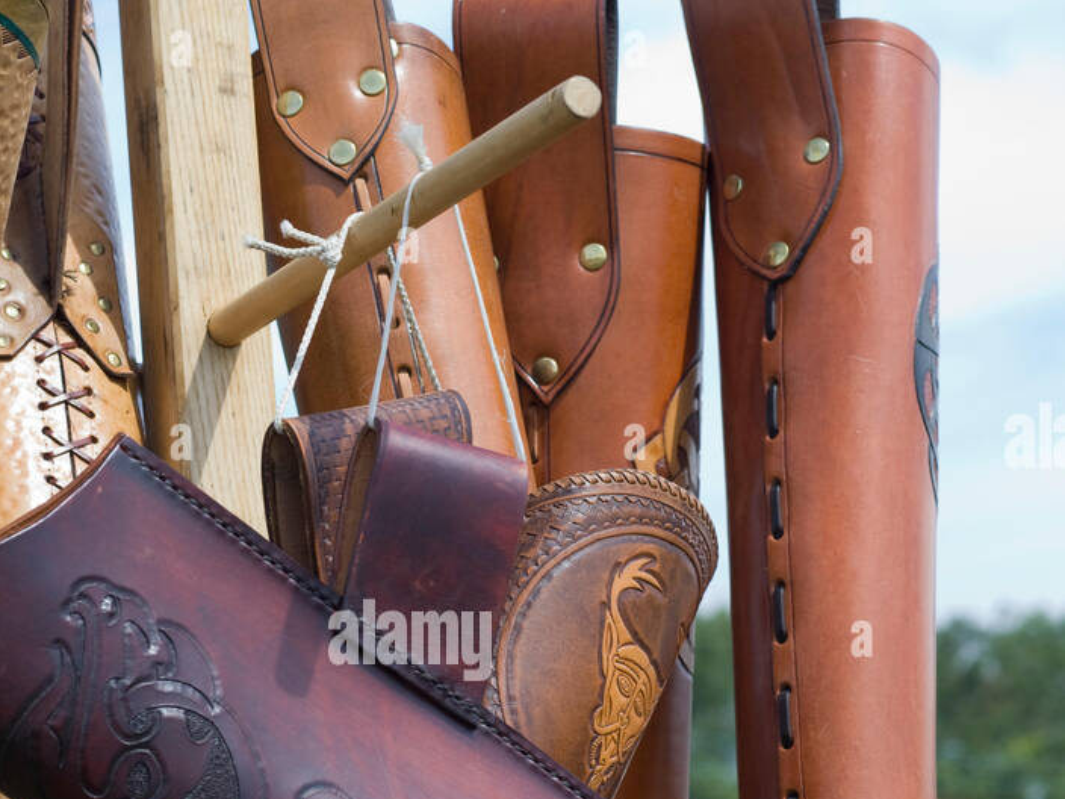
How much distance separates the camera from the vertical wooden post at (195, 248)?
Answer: about 1.59 meters
